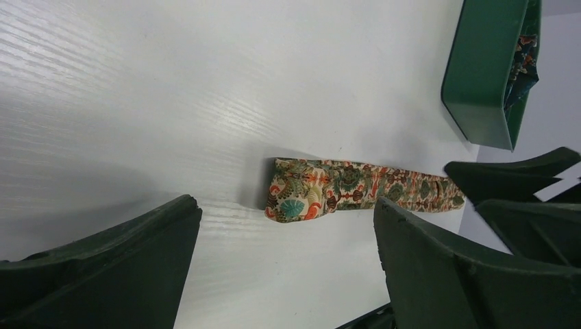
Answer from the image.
Q1. Judging by depth only, is the point at (x=325, y=255) nearer to the viewer than the point at (x=54, y=77)?
A) No
B) Yes
A1. A)

Q2. Checking: how far is the point at (x=395, y=275) from my camera right now?
A) 11.4 centimeters
B) 23.2 centimeters
A2. A)

Q3. distance from camera to the point at (x=555, y=234)?
A) 3.9 centimeters
B) 21.5 centimeters
C) 12.2 centimeters
D) 6.9 centimeters
A3. B)

Q4. farther from camera: the point at (x=453, y=106) or the point at (x=226, y=62)?
A) the point at (x=226, y=62)
B) the point at (x=453, y=106)
A4. B)

Q5. How far away from the viewer does the point at (x=448, y=127) sit?
A) 52.0 centimeters
B) 76.7 centimeters
C) 113.1 centimeters
D) 166.8 centimeters
A5. A)

Q6. What's the 3D distance the point at (x=226, y=62) to the point at (x=555, y=234)?
A) 6.1 centimeters
B) 25.8 centimeters
C) 12.6 centimeters
D) 3.0 centimeters
A6. B)

